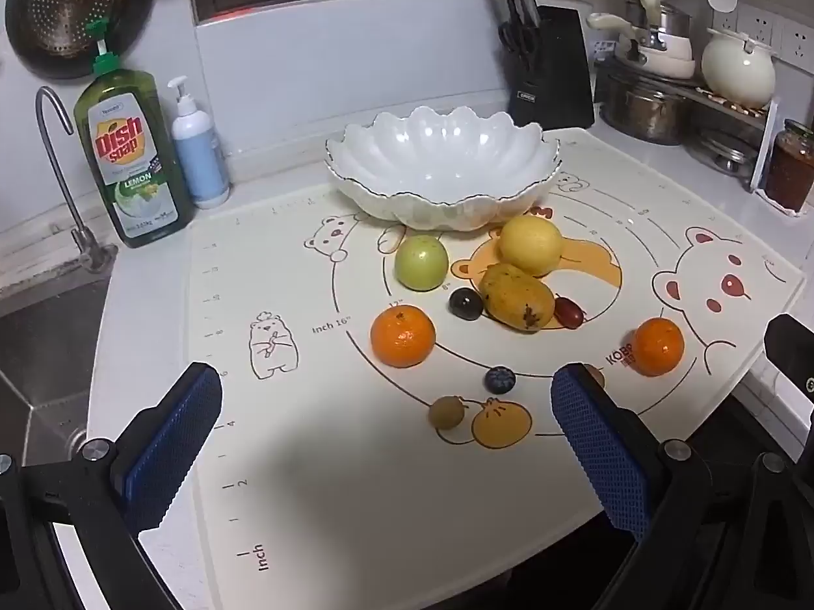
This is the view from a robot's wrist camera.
From the camera's angle, does the mango at pixel x=518, y=296 head right if it's pushed at the dish soap bottle at pixel x=134, y=155? no
In this photo, which edge of the red grape at pixel x=568, y=312 faces toward the dish soap bottle at pixel x=134, y=155: right or left? left
If a laser dot intended for the green fruit at pixel x=422, y=262 fell on the red grape at pixel x=568, y=312, would the dot be off to the left or right of where it should be? right
If the gripper were directly over the small brown fruit at pixel x=446, y=412 but should be over the pump bottle at pixel x=199, y=149, which way should it shift to correct the error, left or right? left
Placing a thin print of this photo face up on a lightbox and looking down, which side would the pump bottle at pixel x=199, y=149 appear on: right or left? left
If the camera were level and pointing due north, would the lemon at pixel x=531, y=244 be toward the east or west? east
